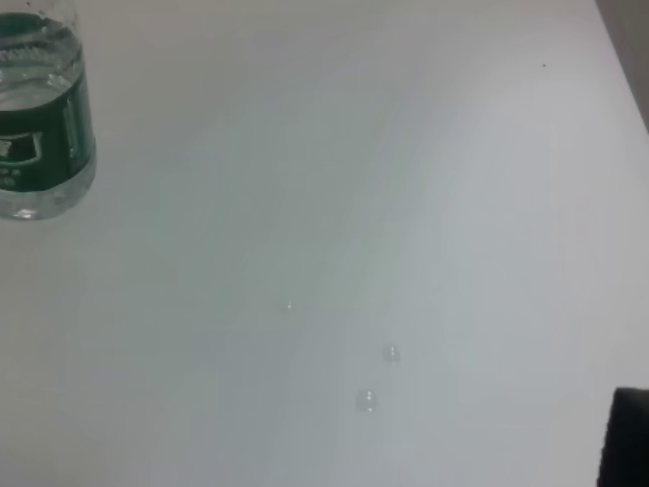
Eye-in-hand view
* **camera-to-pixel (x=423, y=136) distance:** 0.479 meters
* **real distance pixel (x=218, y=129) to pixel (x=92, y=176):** 0.077 meters
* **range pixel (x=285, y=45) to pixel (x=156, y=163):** 0.123 meters
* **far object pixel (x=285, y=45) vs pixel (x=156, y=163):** Pixel (x=285, y=45)
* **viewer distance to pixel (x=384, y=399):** 0.372 meters
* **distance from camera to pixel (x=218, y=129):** 0.461 meters
